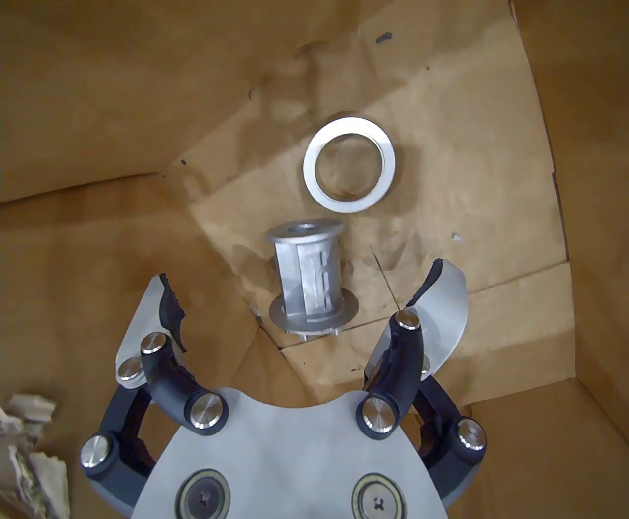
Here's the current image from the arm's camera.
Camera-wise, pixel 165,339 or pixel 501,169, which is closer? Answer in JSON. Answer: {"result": "pixel 165,339"}
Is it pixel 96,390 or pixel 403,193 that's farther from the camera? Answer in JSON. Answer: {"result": "pixel 403,193"}
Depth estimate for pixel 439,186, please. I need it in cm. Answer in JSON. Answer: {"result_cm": 13.2}
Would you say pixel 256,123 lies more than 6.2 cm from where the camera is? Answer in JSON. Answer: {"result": true}
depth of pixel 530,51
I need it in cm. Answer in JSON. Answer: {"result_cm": 9.5}
